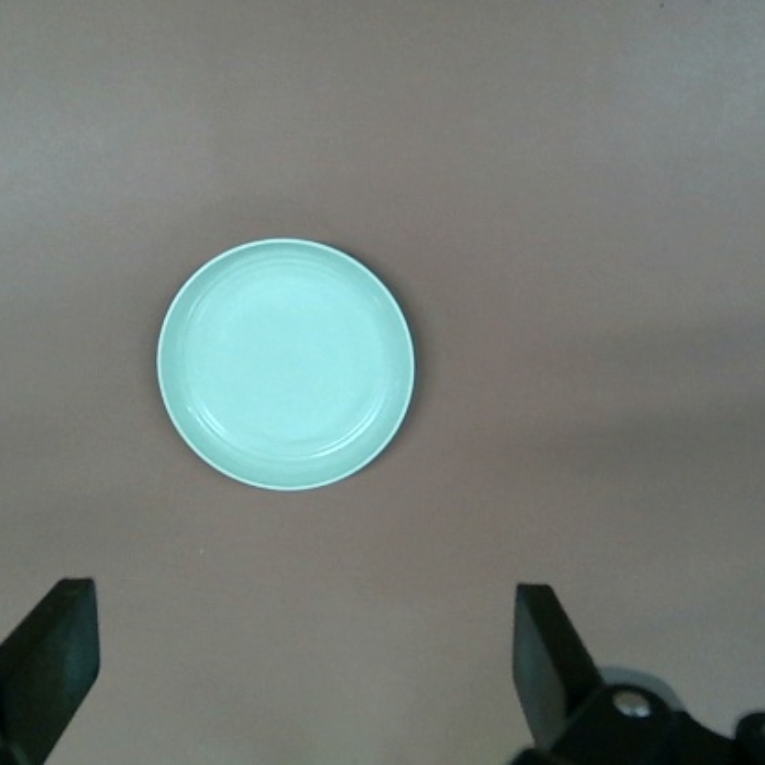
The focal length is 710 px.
Prompt: How wide is the green plate from the gripper's point of view? (in centimeters)
Response: 19.8 cm.

Prompt: Estimate the camera's range to the green plate. (in centimeters)
Response: 56.9 cm.

